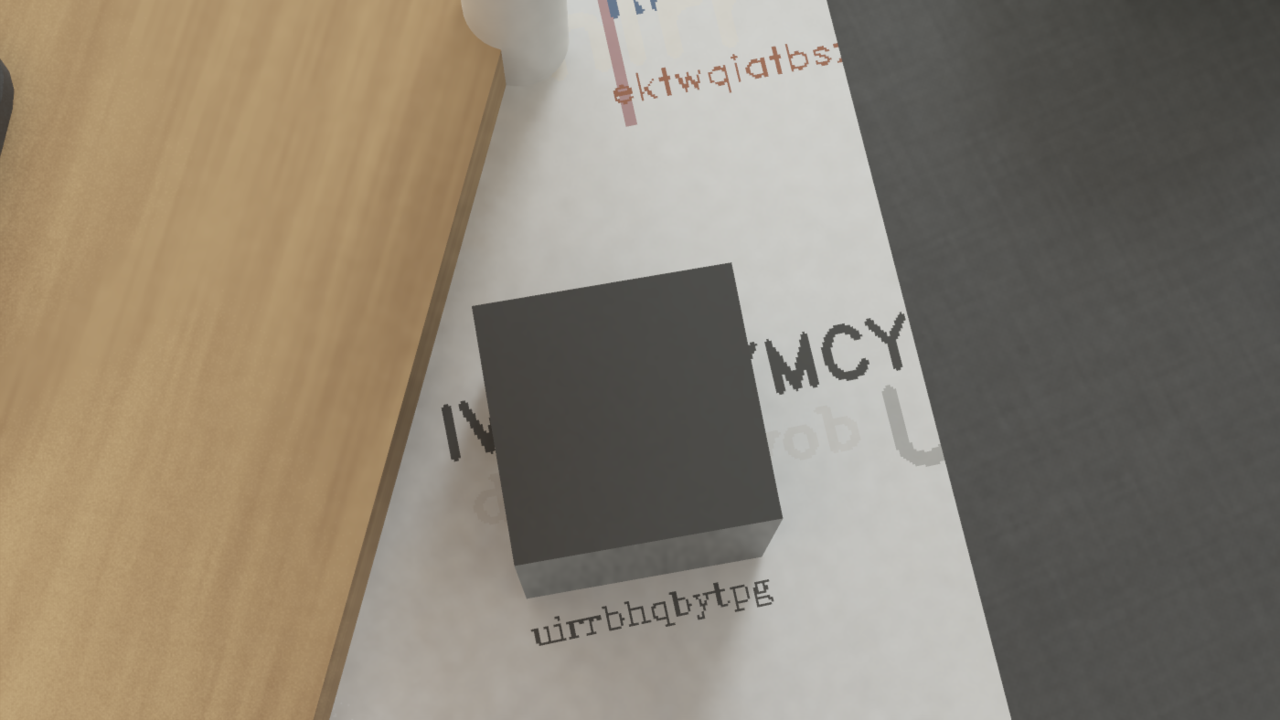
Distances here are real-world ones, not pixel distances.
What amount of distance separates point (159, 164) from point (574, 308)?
73 mm

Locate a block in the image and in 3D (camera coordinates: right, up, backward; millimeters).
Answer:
(627,429), at (-2, -9, -252)

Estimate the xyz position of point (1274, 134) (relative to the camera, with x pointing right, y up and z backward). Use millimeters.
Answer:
(103, 37, -303)

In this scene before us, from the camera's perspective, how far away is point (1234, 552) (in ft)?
0.94

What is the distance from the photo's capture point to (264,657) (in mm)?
266

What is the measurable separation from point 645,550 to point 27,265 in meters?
0.10

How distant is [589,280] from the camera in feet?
0.97

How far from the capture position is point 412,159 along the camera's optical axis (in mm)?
284

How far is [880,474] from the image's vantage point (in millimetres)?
288

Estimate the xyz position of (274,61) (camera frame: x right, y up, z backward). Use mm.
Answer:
(-56, 46, -288)

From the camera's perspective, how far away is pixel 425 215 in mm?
282

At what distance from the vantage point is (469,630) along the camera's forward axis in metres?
0.28

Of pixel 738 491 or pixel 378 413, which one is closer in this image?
pixel 738 491

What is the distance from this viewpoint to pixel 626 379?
0.832 feet

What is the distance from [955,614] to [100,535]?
128 mm

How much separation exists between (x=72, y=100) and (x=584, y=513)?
0.11 meters

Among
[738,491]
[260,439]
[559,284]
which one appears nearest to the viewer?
[738,491]

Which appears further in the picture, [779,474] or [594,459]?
[779,474]
